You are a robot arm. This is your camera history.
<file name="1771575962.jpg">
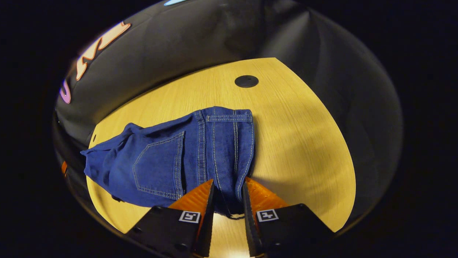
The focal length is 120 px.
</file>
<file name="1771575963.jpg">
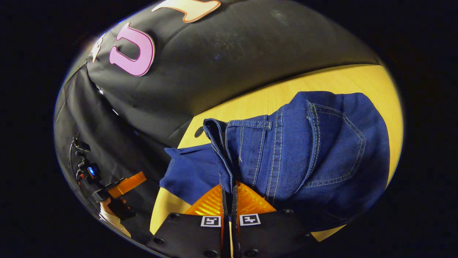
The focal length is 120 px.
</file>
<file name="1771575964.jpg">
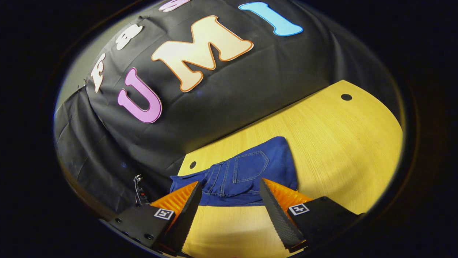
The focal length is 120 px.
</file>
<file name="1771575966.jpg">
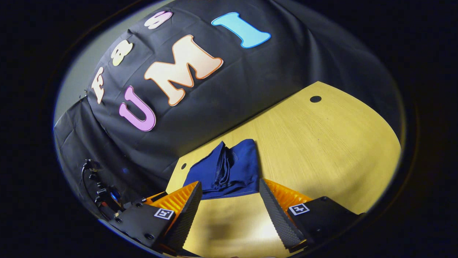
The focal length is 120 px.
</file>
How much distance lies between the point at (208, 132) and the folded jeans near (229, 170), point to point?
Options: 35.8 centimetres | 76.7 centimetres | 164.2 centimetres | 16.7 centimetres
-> 35.8 centimetres
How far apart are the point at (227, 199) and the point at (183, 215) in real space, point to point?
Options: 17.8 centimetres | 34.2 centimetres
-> 34.2 centimetres
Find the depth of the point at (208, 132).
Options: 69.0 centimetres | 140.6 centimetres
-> 69.0 centimetres
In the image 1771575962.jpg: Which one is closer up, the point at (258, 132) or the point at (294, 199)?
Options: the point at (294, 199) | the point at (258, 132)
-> the point at (294, 199)
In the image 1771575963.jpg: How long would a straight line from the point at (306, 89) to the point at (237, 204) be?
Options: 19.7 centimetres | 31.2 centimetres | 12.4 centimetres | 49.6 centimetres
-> 31.2 centimetres
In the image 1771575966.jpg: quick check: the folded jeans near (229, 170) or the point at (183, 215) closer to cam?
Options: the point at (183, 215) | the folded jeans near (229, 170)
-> the point at (183, 215)
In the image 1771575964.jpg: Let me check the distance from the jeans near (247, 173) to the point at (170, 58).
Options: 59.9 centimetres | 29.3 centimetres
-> 59.9 centimetres
